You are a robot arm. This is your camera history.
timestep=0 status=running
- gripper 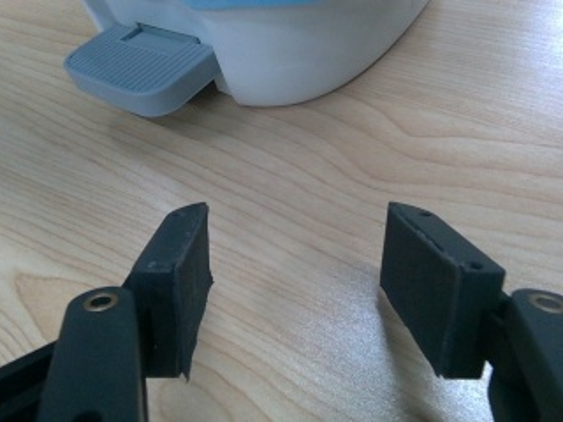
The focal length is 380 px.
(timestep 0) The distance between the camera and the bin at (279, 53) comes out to 5.4 inches.
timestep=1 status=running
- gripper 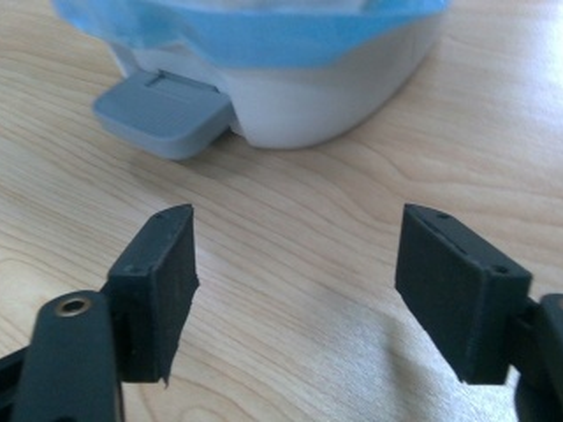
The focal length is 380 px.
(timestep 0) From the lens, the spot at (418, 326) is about 3.2 inches away.
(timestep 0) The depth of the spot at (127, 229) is 5.6 inches.
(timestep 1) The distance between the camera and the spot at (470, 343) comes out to 2.7 inches.
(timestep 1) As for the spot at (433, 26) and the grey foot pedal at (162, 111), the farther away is the spot at (433, 26).
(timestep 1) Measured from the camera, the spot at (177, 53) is 6.6 inches away.
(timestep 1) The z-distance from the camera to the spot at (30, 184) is 7.7 inches.
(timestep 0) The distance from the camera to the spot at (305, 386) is 4.0 inches.
